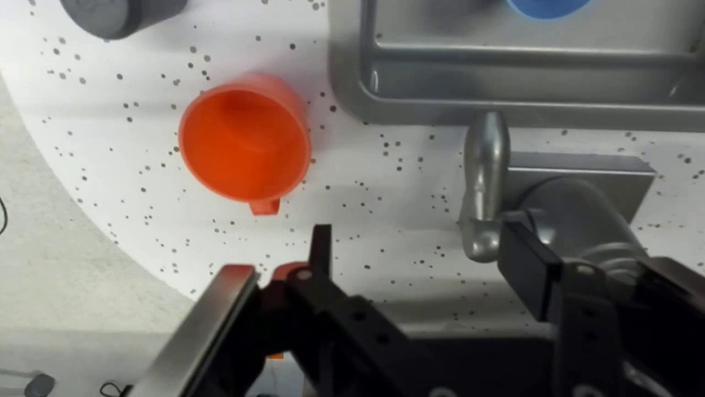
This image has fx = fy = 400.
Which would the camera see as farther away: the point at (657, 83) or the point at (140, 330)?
point at (140, 330)
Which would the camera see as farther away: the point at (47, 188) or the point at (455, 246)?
point at (47, 188)
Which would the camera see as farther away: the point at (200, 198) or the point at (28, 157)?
point at (28, 157)
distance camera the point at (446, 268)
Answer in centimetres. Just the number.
27.1
